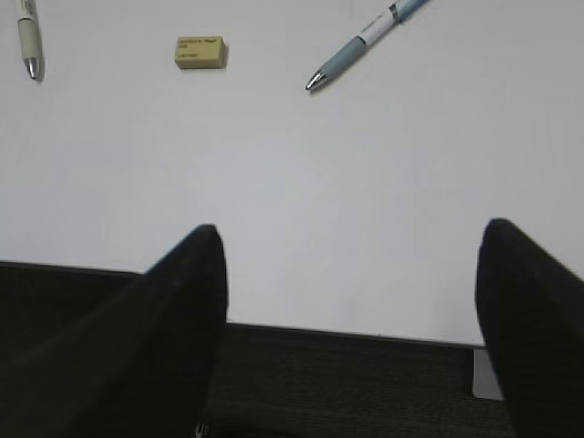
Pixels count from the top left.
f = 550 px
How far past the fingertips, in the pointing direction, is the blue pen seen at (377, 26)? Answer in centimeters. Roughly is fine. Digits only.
29

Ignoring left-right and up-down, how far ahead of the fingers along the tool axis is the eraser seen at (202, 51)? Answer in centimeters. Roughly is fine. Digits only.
28

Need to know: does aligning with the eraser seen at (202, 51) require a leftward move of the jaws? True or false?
True

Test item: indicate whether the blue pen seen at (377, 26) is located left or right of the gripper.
right

